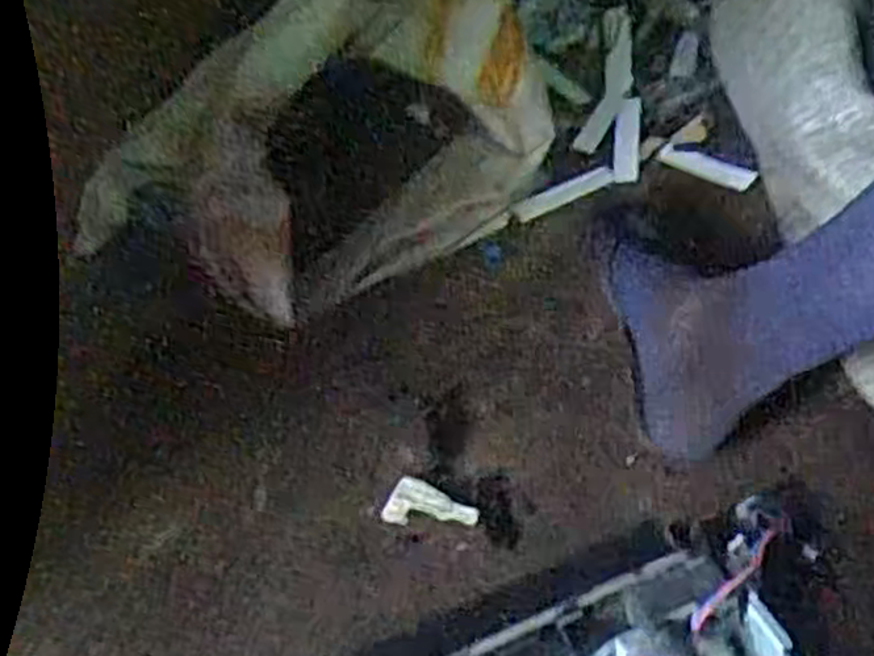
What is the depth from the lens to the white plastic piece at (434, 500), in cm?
76.5
